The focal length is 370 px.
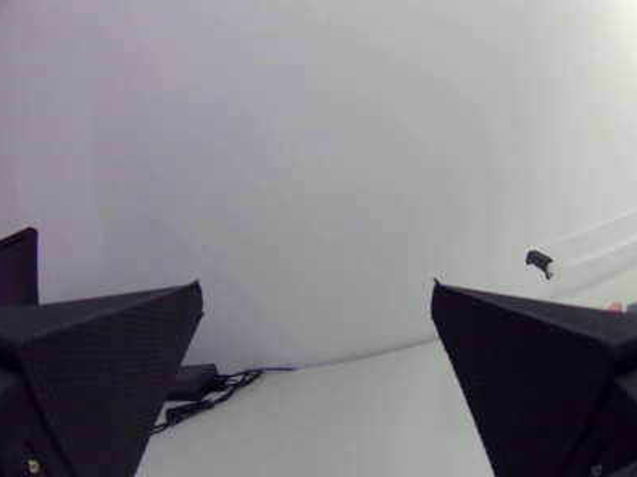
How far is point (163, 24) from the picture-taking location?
0.84 meters

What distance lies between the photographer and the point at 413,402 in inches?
20.78

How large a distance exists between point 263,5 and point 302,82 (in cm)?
25.1

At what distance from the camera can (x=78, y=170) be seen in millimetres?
949

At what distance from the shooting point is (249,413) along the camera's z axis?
0.64 metres

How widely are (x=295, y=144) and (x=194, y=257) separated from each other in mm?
379

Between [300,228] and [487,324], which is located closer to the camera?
[487,324]

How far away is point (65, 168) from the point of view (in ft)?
3.15

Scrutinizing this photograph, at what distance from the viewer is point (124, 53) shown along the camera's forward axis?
0.88 meters

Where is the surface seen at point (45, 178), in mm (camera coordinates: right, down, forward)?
(-934, -179, 987)

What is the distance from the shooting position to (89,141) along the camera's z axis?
3.051 feet

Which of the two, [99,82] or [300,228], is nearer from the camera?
[300,228]

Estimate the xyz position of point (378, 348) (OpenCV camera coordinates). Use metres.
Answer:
(0.135, 0.255, 0.805)

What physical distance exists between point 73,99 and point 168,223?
0.58m

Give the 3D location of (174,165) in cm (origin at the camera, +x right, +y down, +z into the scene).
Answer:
(-36.9, -18.2, 87.4)

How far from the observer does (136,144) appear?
2.932ft

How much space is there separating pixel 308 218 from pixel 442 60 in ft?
1.55

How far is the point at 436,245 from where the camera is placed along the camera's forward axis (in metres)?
0.77

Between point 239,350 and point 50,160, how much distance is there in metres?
0.89

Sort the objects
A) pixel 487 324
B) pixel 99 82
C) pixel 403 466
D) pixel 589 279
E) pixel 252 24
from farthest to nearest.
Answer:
pixel 99 82, pixel 252 24, pixel 589 279, pixel 403 466, pixel 487 324

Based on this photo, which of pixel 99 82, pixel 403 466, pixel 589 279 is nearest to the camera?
pixel 403 466

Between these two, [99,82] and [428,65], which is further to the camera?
[99,82]

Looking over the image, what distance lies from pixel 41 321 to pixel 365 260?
766mm
